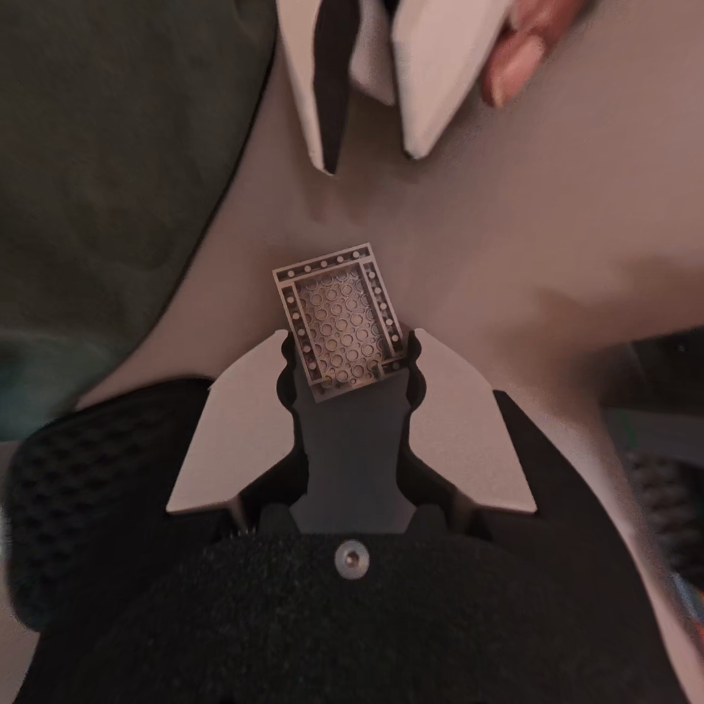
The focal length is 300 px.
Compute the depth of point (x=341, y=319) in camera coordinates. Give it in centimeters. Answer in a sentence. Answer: The picture puts point (x=341, y=319) at a depth of 14.4 cm.
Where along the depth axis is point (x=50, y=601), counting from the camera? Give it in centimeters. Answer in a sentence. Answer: Measured from the camera, point (x=50, y=601) is 16.9 cm away.
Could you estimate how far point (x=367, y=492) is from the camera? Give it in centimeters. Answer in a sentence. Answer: In this image, the depth of point (x=367, y=492) is roughly 15.2 cm.
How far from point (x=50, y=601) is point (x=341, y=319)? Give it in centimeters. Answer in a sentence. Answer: As the crow flies, point (x=341, y=319) to point (x=50, y=601) is 23.3 cm.
